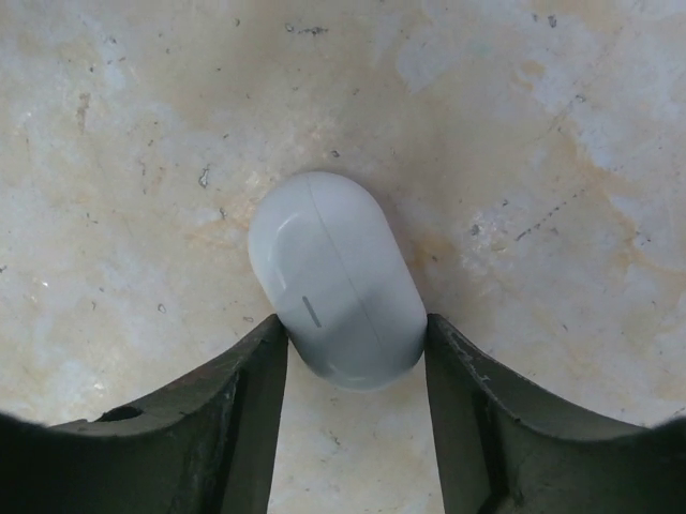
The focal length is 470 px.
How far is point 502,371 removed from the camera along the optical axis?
9.6 cm

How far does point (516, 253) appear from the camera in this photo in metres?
0.14

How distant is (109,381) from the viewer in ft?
0.54

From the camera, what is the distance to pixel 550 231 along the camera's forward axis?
13.9cm

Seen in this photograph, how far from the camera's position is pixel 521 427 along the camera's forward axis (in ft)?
0.21

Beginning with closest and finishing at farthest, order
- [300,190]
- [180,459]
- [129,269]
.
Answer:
[180,459] → [300,190] → [129,269]

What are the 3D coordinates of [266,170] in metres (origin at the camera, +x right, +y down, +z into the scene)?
(-0.023, -0.026, 0.140)

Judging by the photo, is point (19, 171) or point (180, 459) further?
point (19, 171)

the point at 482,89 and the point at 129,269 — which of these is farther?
the point at 129,269

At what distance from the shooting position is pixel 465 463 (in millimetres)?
92

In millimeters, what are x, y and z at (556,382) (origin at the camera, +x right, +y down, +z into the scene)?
(73, 43, 153)

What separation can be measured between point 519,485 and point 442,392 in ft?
0.19

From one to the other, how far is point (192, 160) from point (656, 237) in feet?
0.47

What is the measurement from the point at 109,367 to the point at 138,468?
5.01 inches

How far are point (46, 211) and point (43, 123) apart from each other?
1.05 inches

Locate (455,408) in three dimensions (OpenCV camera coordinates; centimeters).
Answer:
(2.5, 3.4, 10.2)

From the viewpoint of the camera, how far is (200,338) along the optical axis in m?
0.16

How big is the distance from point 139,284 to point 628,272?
0.16 meters

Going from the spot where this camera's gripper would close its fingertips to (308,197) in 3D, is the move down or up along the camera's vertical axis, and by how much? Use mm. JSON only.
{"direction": "up", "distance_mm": 38}

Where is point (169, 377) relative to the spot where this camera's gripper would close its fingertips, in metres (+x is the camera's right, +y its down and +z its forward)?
(-0.064, 0.020, 0.014)

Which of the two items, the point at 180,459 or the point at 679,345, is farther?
the point at 679,345

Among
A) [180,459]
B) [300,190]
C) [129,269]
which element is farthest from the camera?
[129,269]

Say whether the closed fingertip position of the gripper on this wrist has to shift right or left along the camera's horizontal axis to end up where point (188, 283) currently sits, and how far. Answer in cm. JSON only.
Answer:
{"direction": "left", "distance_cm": 5.4}

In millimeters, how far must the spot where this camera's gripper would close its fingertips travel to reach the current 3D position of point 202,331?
52

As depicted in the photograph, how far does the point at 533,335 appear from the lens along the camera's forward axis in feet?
0.49

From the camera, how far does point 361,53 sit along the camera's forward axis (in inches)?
5.07

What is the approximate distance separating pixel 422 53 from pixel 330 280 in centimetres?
6.8
